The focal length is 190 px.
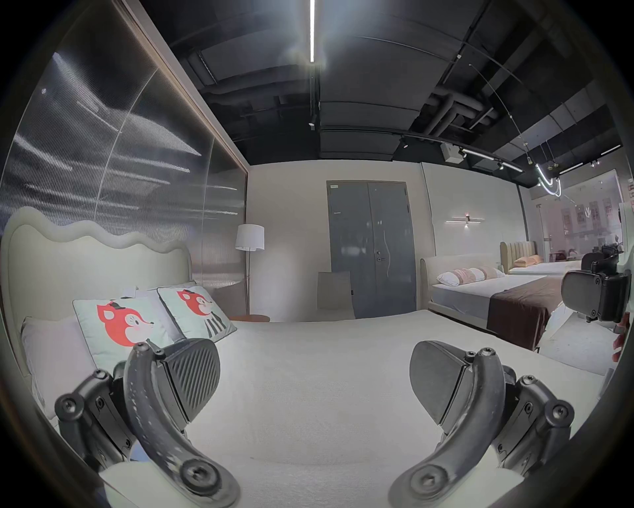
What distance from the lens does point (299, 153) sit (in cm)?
304.9

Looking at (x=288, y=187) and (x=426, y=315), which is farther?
(x=288, y=187)

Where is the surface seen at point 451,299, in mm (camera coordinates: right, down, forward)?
(1810, 614, 2080)

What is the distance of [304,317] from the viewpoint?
2809mm

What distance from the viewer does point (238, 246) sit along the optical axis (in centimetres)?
216.0

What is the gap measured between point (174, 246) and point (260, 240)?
1.118 m

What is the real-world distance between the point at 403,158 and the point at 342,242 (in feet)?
6.768

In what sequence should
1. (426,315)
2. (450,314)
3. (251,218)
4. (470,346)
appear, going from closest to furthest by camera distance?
(470,346) < (426,315) < (450,314) < (251,218)

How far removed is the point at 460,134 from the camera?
296.1 cm

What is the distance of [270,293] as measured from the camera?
2.812 metres

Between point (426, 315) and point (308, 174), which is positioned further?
point (308, 174)

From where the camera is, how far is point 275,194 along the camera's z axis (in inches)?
117.67

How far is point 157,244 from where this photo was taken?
102.1 cm

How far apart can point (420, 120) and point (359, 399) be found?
435.5 cm

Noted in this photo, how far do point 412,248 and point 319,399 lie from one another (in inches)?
118.44

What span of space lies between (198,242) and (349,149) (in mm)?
2624

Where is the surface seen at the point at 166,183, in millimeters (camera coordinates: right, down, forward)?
(-1229, -576, 1136)

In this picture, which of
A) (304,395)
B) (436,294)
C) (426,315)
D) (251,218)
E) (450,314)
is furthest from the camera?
(251,218)

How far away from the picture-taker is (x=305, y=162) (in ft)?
9.962

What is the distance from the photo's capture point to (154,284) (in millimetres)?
920

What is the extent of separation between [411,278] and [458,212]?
169.4 cm

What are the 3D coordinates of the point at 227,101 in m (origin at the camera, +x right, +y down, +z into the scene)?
(-1.478, -2.486, 2.171)

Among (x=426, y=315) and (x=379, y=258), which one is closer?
(x=426, y=315)
